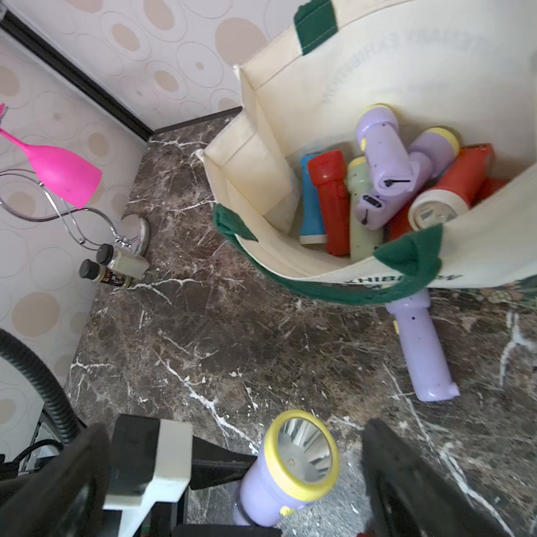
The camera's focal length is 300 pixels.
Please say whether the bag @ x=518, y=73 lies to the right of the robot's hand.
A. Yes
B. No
A. Yes
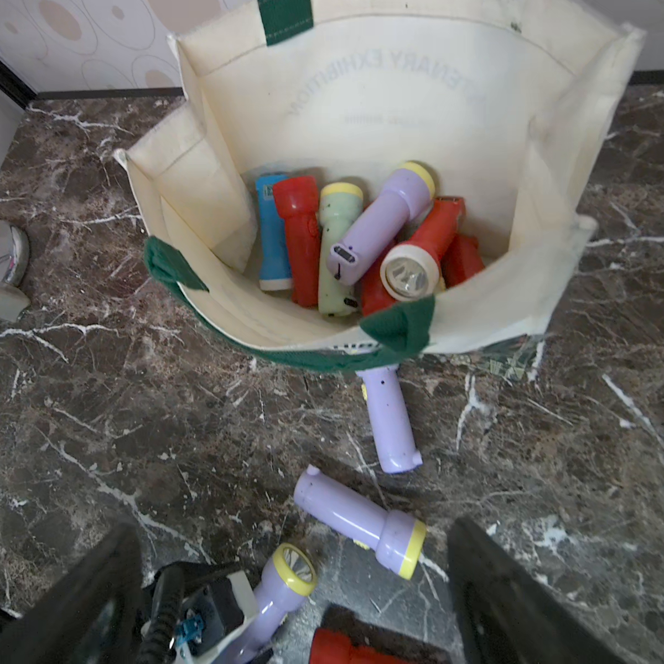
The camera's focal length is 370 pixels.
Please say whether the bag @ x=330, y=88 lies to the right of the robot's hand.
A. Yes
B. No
A. Yes
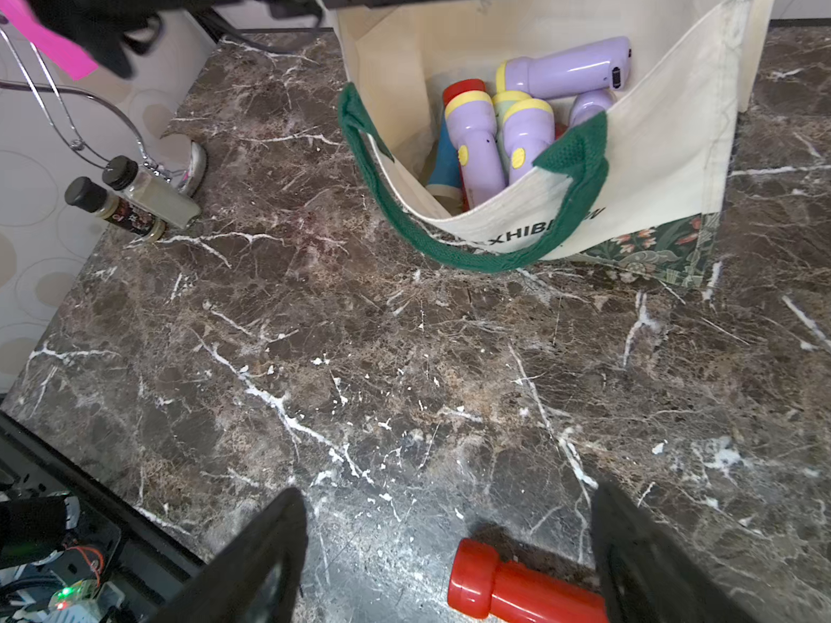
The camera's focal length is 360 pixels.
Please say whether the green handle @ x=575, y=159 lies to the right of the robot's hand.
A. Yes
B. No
A. Yes
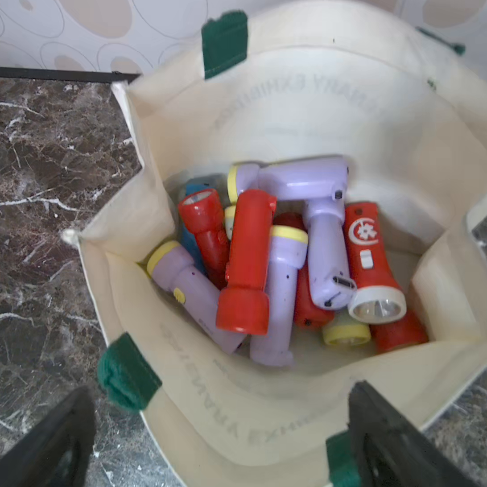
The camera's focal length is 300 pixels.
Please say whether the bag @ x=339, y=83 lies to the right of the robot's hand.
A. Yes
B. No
A. Yes
